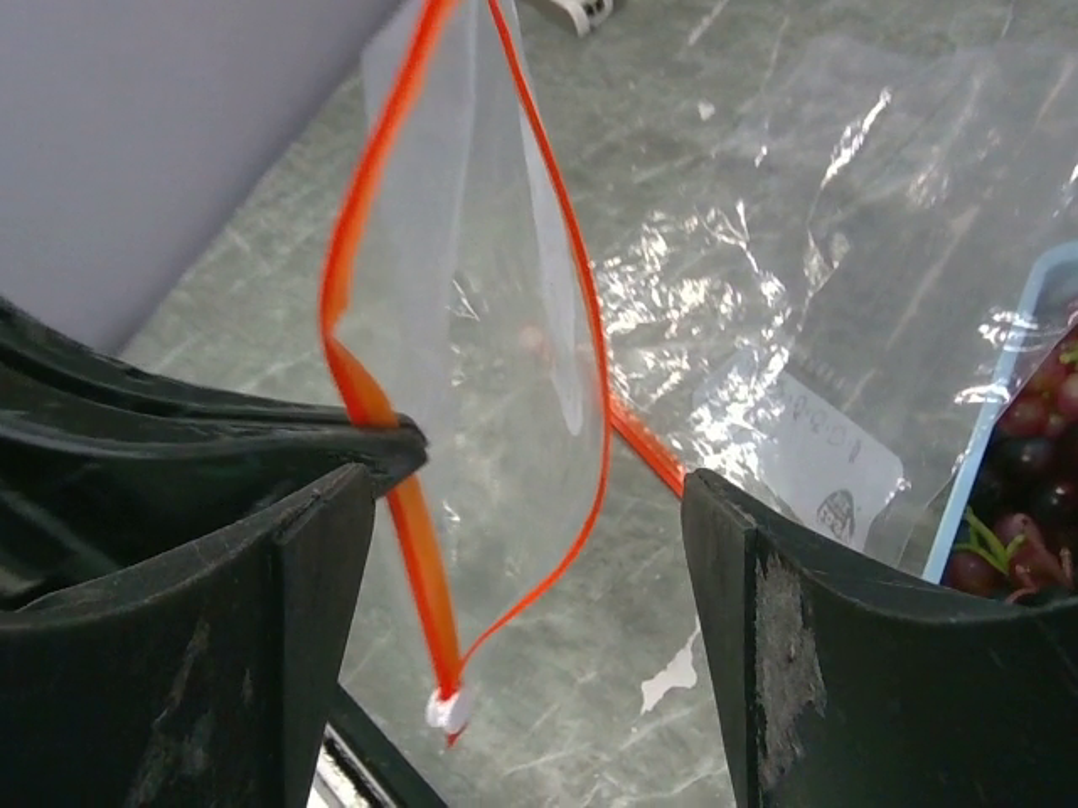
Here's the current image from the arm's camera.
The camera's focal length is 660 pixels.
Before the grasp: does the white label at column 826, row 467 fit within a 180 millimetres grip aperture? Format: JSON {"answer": true}
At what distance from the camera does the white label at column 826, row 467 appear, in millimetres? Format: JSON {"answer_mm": 339}
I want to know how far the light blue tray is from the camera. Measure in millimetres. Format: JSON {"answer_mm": 260}
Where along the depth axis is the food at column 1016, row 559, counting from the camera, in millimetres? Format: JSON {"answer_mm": 263}
